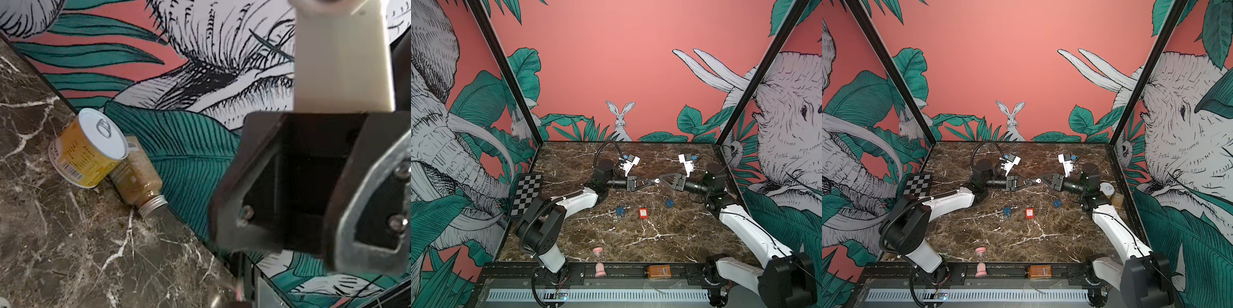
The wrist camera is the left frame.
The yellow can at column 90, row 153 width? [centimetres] 9.2 centimetres
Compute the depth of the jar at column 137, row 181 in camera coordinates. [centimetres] 50.6 centimetres
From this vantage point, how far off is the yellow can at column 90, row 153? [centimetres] 43.5 centimetres
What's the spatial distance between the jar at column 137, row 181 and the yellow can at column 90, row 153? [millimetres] 84 millimetres
